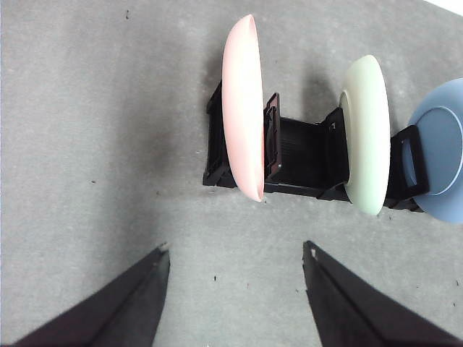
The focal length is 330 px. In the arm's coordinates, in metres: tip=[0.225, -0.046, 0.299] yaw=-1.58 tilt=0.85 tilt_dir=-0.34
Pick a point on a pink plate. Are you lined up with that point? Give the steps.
Pink plate: at (244, 108)
Where the gripper would land, going straight down: (151, 302)
Gap right in the picture ≈ 0.044 m
Gap up in the picture ≈ 0.144 m
Picture right, in the arm's axes = (cos(yaw), sin(yaw)) = (cos(-1.58), sin(-1.58)) = (-0.009, -1.000)
Picture up, in the arm's axes = (-sin(yaw), cos(yaw)) = (1.000, -0.009)
Move = gap right × picture right + gap up × picture up = 0.044 × (-0.009, -1.000) + 0.144 × (1.000, -0.009) = (0.144, -0.045) m
New position = tip + move = (0.225, -0.046) + (0.144, -0.045) = (0.369, -0.091) m
Length of the move = √(0.144² + (-0.045)²) = 0.151 m
Lined up (within 0.02 m)? 0.151 ≥ 0.02, so no
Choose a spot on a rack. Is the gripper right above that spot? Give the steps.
Rack: at (296, 155)
Where the gripper would land, going straight down: (151, 302)
Gap right in the picture ≈ 0.186 m
Gap up in the picture ≈ 0.202 m
Picture right, in the arm's axes = (cos(yaw), sin(yaw)) = (cos(-1.58), sin(-1.58)) = (-0.009, -1.000)
Picture up, in the arm's axes = (-sin(yaw), cos(yaw)) = (1.000, -0.009)
Move = gap right × picture right + gap up × picture up = 0.186 × (-0.009, -1.000) + 0.202 × (1.000, -0.009) = (0.200, -0.188) m
New position = tip + move = (0.225, -0.046) + (0.200, -0.188) = (0.425, -0.234) m
Length of the move = √(0.200² + (-0.188)²) = 0.274 m
Lined up (within 0.02 m)? 0.274 ≥ 0.02, so no
